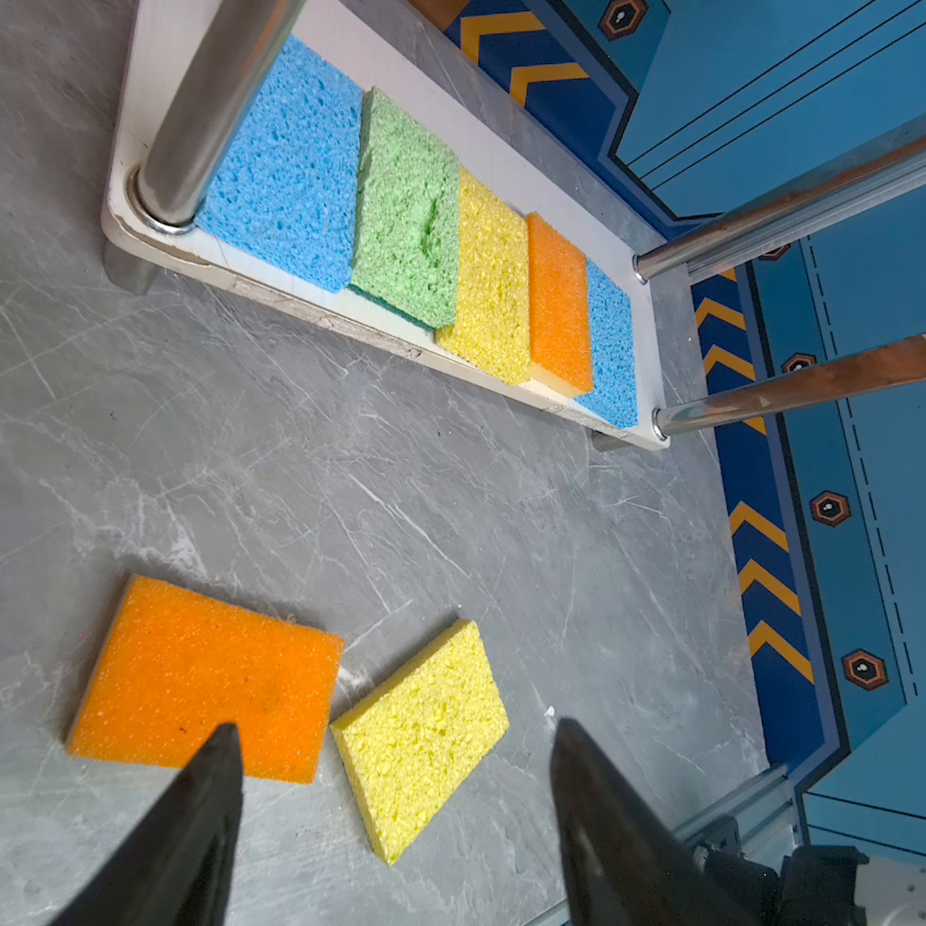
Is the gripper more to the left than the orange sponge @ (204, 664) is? Nope
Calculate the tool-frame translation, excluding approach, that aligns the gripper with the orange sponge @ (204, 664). Left 8.8 centimetres, then down 10.1 centimetres
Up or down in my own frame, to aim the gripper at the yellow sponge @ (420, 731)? Down
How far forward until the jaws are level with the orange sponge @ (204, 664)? 11.5 centimetres
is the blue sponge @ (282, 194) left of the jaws Yep
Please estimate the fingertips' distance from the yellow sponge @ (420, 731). 24.7 centimetres
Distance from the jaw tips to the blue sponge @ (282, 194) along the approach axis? 21.0 centimetres
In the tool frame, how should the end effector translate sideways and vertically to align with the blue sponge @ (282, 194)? Left 5.2 centimetres, then up 8.0 centimetres
